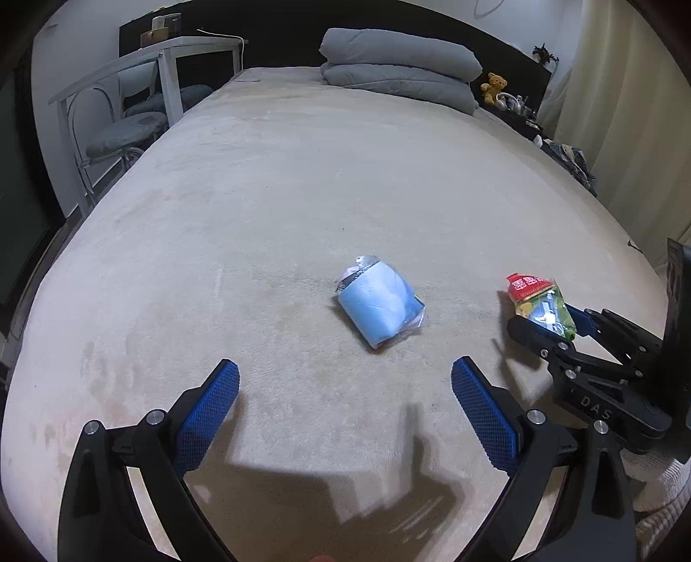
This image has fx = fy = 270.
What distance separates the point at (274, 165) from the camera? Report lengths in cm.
29.2
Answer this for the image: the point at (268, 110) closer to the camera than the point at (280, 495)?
No
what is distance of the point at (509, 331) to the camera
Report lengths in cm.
16.7
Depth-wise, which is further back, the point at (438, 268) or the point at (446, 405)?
point at (438, 268)
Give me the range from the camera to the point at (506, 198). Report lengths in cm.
34.7
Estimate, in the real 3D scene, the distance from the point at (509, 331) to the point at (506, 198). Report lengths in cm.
28.2
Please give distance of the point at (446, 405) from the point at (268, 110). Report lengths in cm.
60.5
